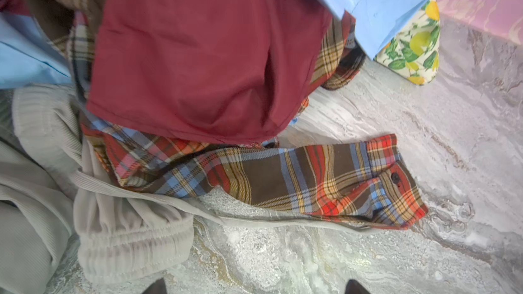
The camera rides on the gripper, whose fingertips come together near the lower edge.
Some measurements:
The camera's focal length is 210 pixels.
Input: Does the TCP fall short of the cloth at (11,207) after 3 cm along its heading? Return a boolean.
Output: True
Input: Estimate how far the cloth at (11,207) sits to the left or right of the gripper tips. Answer in centimetres.
Output: Left: 18.0 cm.
